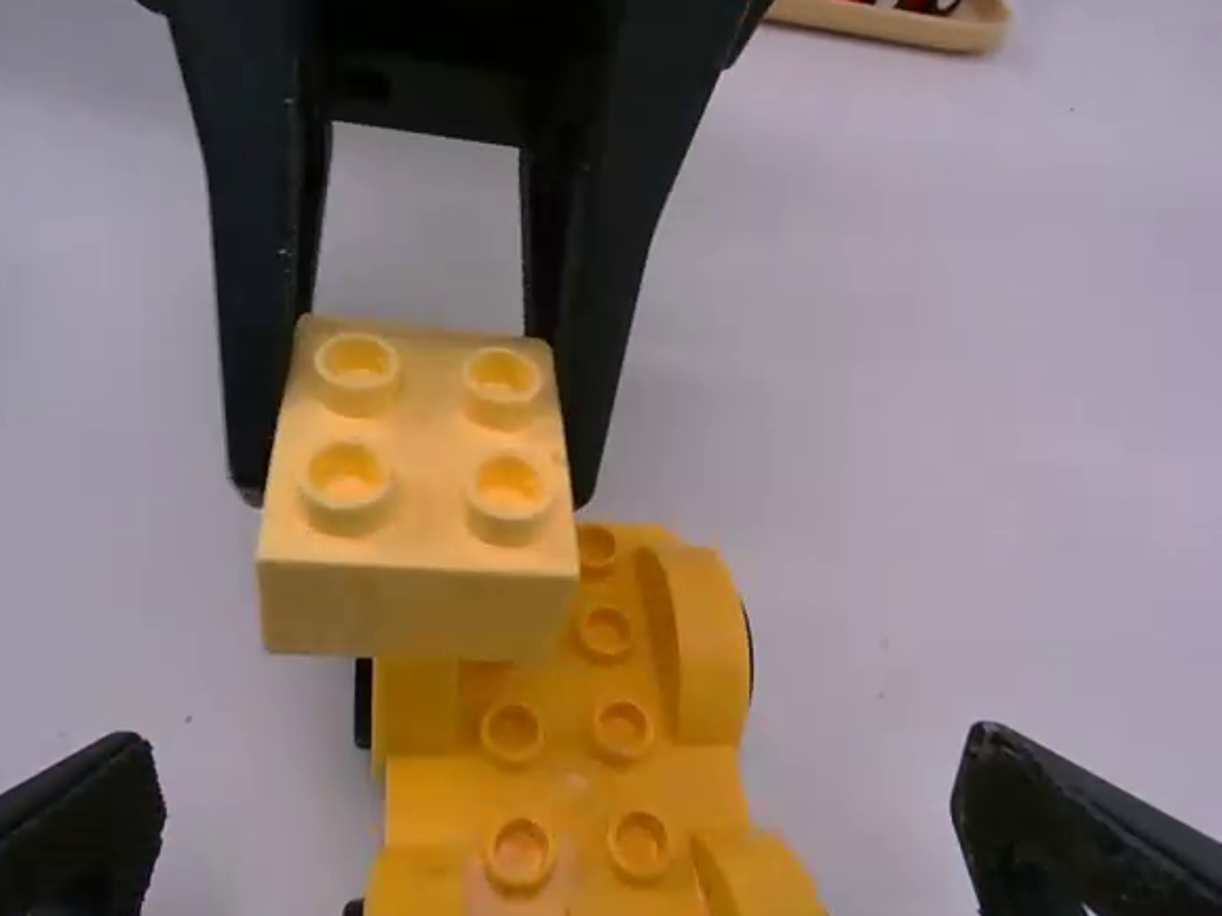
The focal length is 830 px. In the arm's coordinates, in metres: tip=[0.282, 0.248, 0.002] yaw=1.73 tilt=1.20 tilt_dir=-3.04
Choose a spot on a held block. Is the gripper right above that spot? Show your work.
Held block: at (416, 494)
Where the gripper would land: (536, 826)
Error right in the picture ≈ -0.018 m
Error up in the picture ≈ 0.018 m
Picture right, in the arm's axes = (cos(yaw), sin(yaw)) = (cos(1.73), sin(1.73)) = (-0.159, 0.987)
Picture up, in the arm's axes = (-sin(yaw), cos(yaw)) = (-0.987, -0.159)
Move = error right × picture right + error up × picture up = -0.018 × (-0.159, 0.987) + 0.018 × (-0.987, -0.159) = (-0.015, -0.021) m
New position = tip + move = (0.282, 0.248) + (-0.015, -0.021) = (0.267, 0.227) m
Length of the move = √((-0.015)² + (-0.021)²) = 0.026 m
Lined up (within 0.02 m)? 0.026 ≥ 0.02, so no
